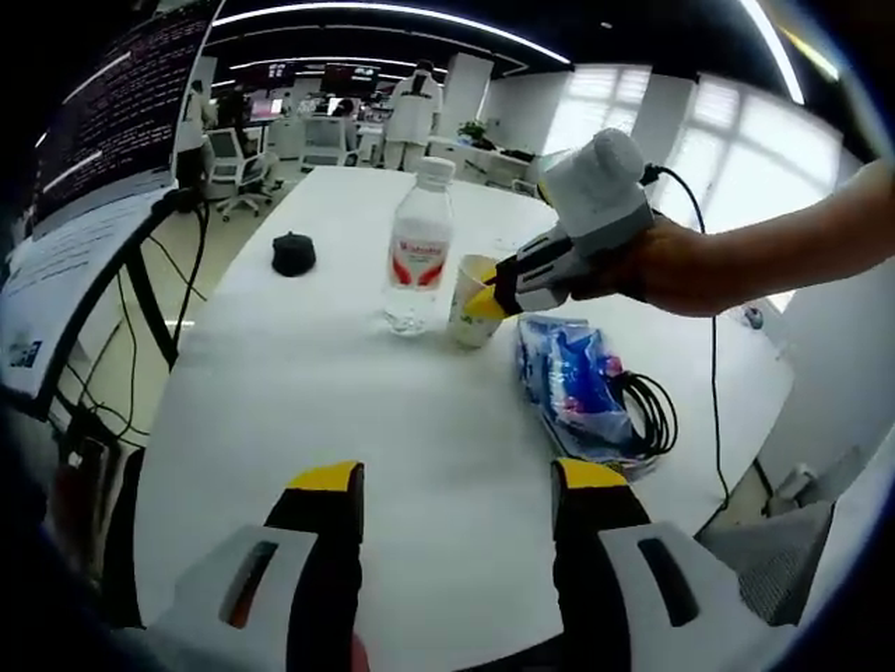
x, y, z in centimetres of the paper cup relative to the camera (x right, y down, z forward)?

1.4, -0.2, 30.8

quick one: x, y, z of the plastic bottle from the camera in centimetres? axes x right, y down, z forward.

-2.7, -9.8, 23.0

